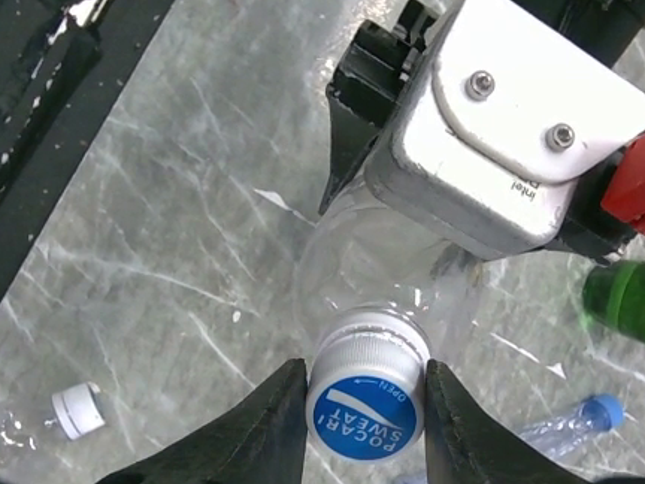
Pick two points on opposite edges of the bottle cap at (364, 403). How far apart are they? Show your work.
True span ≈ 3.7 cm
Edge pixels: (359, 461), (374, 311)
Span in pixels = √((374 - 359)² + (461 - 311)²) = 151 px
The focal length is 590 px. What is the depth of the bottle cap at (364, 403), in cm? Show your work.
Depth = focal length × true span / span in pixels = 590 × 3.7 / 151 = 14.5 cm
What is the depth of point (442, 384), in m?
0.122
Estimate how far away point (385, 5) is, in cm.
41.2
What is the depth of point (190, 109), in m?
0.380
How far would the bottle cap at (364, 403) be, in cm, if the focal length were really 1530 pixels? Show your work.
Depth = focal length × true span / span in pixels = 1530 × 3.7 / 151 = 37.5 cm
